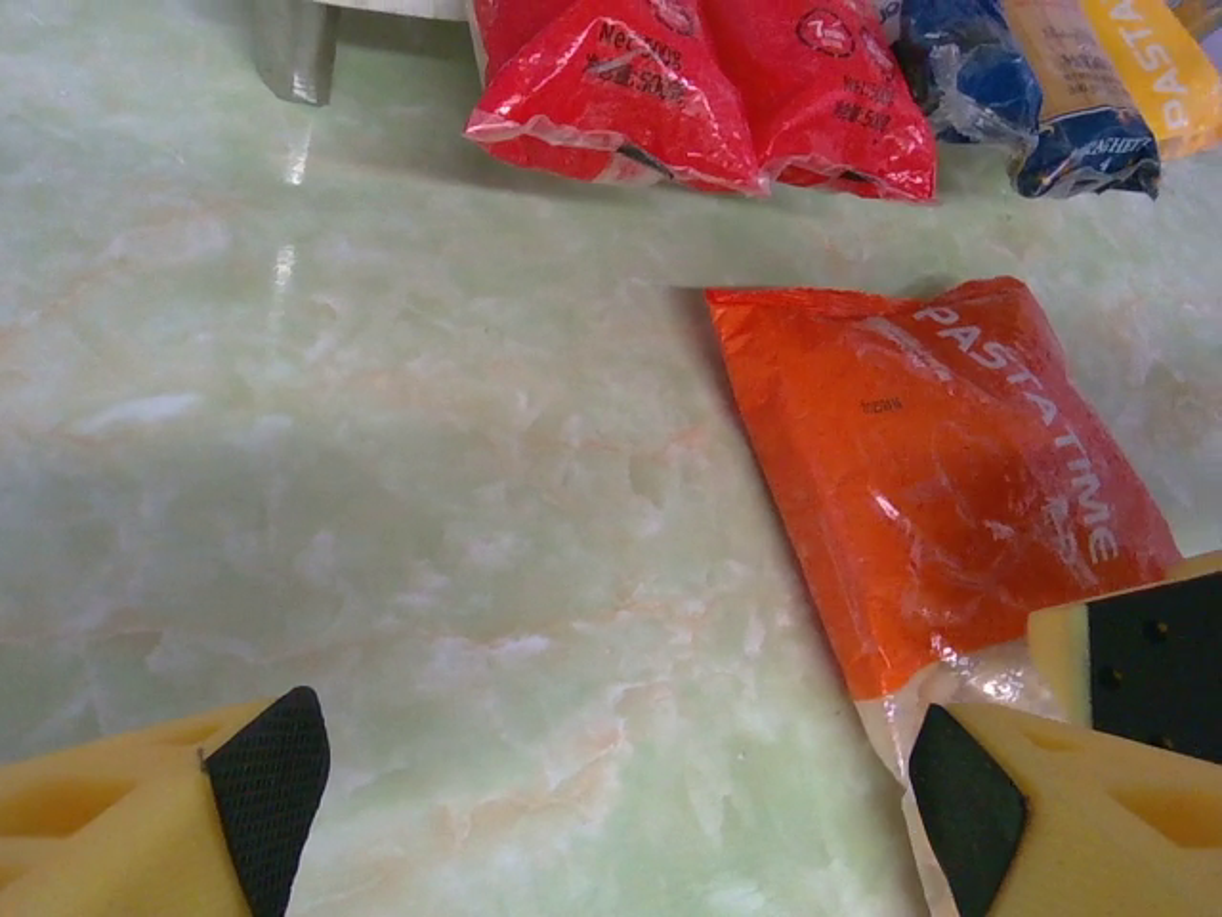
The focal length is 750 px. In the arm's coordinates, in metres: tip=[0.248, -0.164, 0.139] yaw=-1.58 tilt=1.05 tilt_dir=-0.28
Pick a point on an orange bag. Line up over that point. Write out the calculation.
Orange bag: at (934, 478)
Going straight down, the gripper lands at: (419, 768)
Offset right in the picture: about 0.155 m
Offset up in the picture: about 0.096 m
Picture right, in the arm's axes = (cos(yaw), sin(yaw)) = (cos(-1.58), sin(-1.58)) = (-0.009, -1.000)
Picture up, in the arm's axes = (-sin(yaw), cos(yaw)) = (1.000, -0.009)
Move = offset right * picture right + offset up * picture up = 0.155 * (-0.009, -1.000) + 0.096 * (1.000, -0.009) = (0.095, -0.156) m
New position = tip + move = (0.248, -0.164) + (0.095, -0.156) = (0.343, -0.320) m
Length of the move = sqrt(0.095^2 + (-0.156)^2) = 0.183 m
Lined up before moving (within 0.02 m)? 0.183 >= 0.02, so no
